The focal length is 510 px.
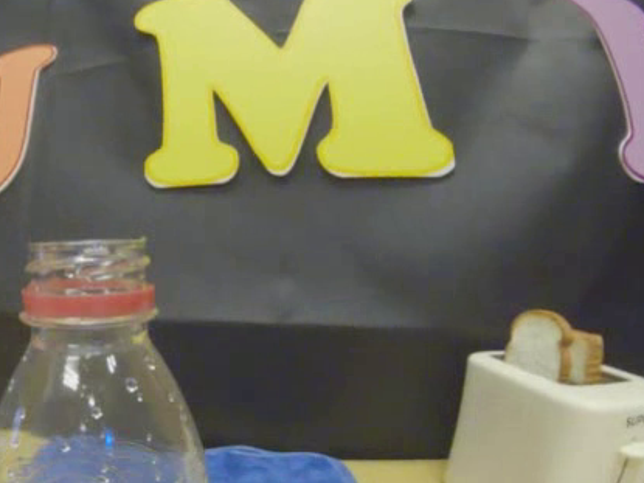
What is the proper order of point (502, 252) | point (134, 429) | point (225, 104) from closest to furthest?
point (134, 429), point (502, 252), point (225, 104)

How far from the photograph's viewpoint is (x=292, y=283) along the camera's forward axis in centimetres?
54.7

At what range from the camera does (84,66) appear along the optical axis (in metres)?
0.634

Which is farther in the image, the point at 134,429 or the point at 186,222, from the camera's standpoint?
the point at 186,222

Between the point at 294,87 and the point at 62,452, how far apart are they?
566 mm

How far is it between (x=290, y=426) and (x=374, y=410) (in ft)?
0.327

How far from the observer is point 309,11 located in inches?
23.49

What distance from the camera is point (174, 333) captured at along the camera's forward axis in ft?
1.778

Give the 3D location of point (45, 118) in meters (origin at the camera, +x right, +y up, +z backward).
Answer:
(-0.372, 0.216, -0.620)

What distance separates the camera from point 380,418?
1.763ft

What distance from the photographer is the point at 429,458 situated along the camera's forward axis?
1.790ft

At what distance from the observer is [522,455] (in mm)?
350

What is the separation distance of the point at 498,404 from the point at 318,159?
34.1 cm

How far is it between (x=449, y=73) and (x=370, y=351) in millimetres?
372

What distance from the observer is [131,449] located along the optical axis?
0.088 m

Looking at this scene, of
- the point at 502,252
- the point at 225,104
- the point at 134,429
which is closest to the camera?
the point at 134,429

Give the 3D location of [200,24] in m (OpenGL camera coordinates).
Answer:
(-0.130, 0.341, -0.619)

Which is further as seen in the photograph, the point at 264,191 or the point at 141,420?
the point at 264,191

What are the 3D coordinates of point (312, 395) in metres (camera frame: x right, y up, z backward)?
(-0.004, -0.190, -0.537)

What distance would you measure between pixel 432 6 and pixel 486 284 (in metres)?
0.386

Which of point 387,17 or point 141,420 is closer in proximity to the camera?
point 141,420

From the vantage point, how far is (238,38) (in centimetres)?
60.7

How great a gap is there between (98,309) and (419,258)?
0.469m
